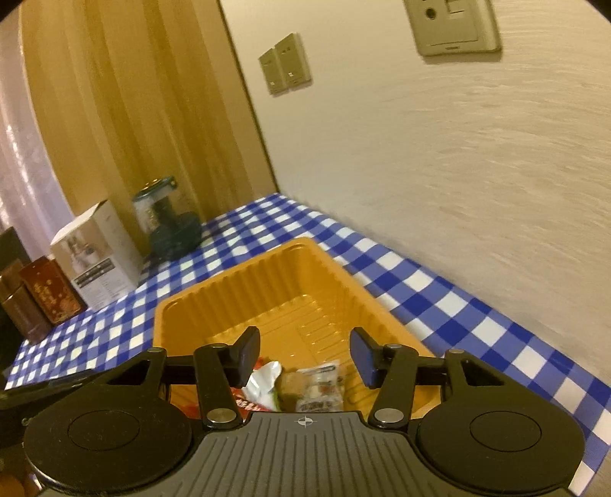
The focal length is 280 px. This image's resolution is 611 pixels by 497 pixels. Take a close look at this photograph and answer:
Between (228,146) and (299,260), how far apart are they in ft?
1.434

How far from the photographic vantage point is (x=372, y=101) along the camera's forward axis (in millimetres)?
286

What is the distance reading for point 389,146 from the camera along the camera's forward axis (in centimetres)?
30.5

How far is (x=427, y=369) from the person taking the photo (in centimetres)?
8.2

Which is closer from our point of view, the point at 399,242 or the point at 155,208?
the point at 399,242

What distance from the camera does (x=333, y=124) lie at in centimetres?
38.2

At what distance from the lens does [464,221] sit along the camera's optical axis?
25.6 centimetres

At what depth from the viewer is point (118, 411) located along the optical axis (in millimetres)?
50

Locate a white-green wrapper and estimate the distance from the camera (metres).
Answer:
(264,382), 0.235 metres

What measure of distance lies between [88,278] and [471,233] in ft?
2.155

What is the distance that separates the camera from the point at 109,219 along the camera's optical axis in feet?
1.641

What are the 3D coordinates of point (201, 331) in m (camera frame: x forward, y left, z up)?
(0.342, 0.131, -0.086)

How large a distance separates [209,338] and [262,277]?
0.350 ft

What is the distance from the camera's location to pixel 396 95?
25.0 centimetres

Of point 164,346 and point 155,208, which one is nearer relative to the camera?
point 164,346

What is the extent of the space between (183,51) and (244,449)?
73.7cm

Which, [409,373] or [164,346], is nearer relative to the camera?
[409,373]

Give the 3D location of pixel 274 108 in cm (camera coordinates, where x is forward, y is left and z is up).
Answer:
(52.8, 6.1, 32.1)

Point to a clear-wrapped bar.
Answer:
[319,386]
